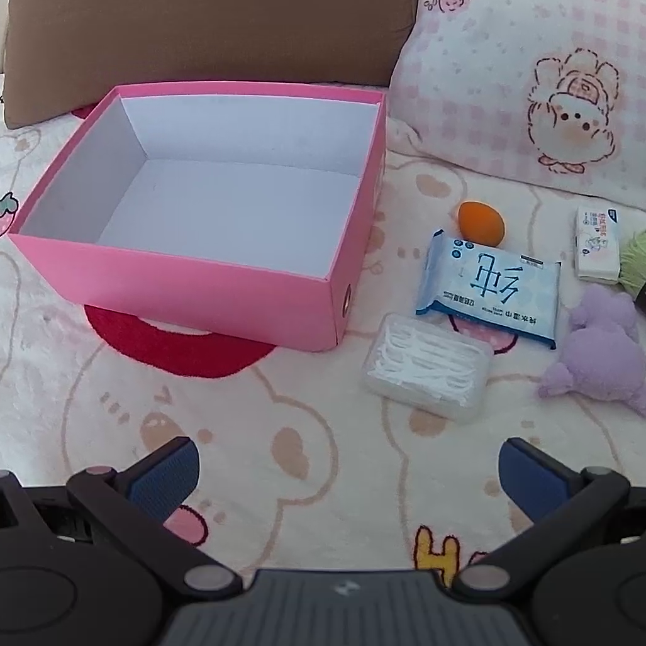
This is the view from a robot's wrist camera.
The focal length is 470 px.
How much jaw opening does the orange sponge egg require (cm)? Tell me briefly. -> roughly 4.5 centimetres
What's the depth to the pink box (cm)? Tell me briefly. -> Close to 31.2 centimetres.
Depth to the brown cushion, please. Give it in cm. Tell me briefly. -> It's about 45.0 centimetres away.
